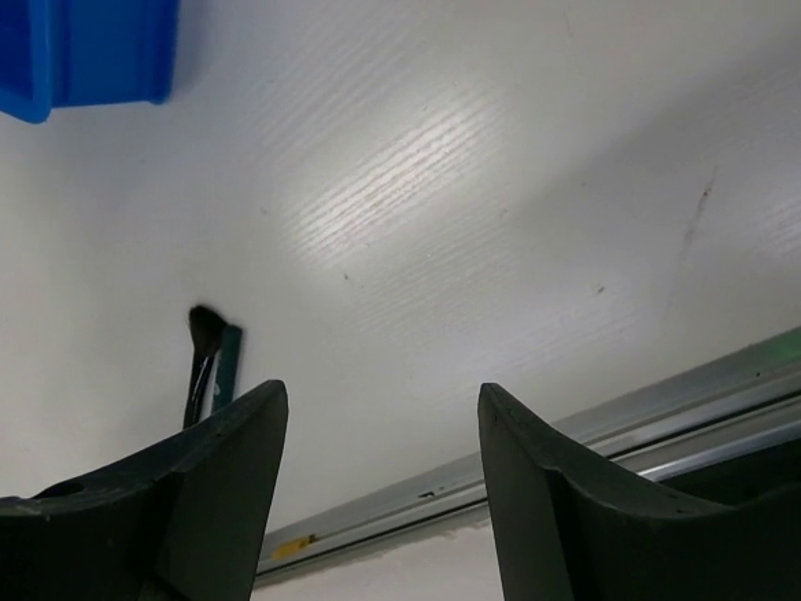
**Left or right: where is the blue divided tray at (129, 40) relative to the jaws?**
Left for the blue divided tray at (129, 40).

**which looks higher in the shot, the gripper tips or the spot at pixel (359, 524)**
The gripper tips are higher in the shot.

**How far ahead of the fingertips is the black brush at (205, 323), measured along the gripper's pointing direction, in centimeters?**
14.8 cm along the approach axis.

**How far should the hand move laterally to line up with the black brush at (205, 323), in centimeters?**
My estimate is 12.6 cm left.

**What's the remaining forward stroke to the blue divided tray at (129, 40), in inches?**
7.7 in forward.

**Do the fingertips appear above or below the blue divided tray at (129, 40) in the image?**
The fingertips appear below the blue divided tray at (129, 40) in the image.

